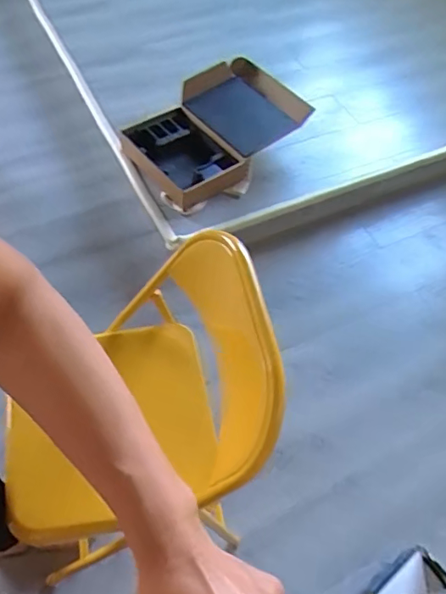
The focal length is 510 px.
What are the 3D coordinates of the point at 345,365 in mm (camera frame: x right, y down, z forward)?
(352, 197, 1470)

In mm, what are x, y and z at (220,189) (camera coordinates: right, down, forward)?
(-10, -339, 1605)

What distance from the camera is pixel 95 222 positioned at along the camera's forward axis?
1794 mm

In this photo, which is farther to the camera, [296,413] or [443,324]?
[443,324]

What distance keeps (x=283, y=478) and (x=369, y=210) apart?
0.961 m

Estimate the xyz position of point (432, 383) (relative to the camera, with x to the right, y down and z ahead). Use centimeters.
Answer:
(58.8, 24.3, 144.4)

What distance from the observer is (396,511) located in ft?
4.156

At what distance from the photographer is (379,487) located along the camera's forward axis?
4.264ft

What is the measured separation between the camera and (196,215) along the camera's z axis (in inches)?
63.21

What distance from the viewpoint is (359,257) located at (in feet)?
5.527

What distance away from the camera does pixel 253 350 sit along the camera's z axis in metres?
1.131

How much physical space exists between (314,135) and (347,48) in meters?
0.533

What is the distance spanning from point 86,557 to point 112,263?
903 mm

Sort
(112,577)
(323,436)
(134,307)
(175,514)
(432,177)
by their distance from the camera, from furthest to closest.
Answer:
(432,177), (323,436), (112,577), (134,307), (175,514)

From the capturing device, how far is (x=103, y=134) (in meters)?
1.860

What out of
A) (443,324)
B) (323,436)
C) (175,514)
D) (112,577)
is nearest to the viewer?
(175,514)

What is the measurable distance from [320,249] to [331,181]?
0.260m

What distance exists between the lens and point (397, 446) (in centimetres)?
134.8

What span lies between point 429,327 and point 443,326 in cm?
3.9

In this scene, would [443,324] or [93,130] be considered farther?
[93,130]

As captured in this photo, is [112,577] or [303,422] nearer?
[112,577]

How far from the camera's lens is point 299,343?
148.9cm

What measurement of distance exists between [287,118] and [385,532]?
1.299 m
